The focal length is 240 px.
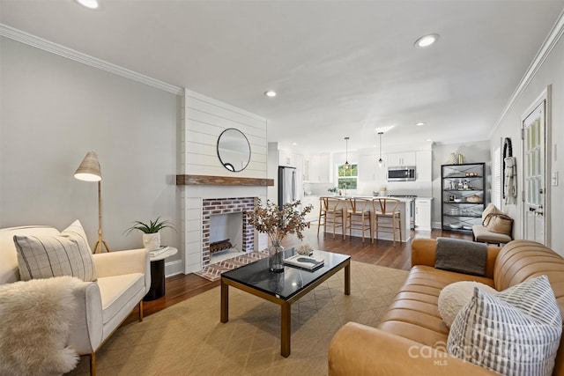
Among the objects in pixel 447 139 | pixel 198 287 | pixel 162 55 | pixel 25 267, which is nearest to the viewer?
pixel 25 267

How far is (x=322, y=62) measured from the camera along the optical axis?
2.47 meters

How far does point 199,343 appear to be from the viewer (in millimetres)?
1836

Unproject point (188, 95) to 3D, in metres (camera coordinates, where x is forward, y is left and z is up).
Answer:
(3.26, 1.28, 1.26)

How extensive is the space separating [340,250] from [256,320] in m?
2.67

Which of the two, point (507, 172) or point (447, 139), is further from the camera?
point (447, 139)

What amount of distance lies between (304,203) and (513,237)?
211 inches

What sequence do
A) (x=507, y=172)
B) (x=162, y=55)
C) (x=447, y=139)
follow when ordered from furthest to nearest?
1. (x=447, y=139)
2. (x=507, y=172)
3. (x=162, y=55)

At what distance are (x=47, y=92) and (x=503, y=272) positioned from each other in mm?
4077

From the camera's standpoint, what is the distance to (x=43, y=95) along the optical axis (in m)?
2.25

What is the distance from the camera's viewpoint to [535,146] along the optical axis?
2.65 metres

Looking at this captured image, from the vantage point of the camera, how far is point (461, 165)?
6.21m

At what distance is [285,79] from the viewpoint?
289 centimetres

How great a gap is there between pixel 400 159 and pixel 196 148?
5951 millimetres

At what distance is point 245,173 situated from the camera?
415cm

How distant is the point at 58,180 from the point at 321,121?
3.97 m

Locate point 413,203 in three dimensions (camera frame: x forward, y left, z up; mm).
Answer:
(6559, -3618, -436)

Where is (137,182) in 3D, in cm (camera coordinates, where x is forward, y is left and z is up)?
(288, 174, 6)

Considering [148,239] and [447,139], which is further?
[447,139]

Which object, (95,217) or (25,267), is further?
(95,217)

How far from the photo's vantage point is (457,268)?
80.9 inches

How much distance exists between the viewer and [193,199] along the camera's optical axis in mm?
3336

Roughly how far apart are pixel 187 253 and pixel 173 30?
2575mm
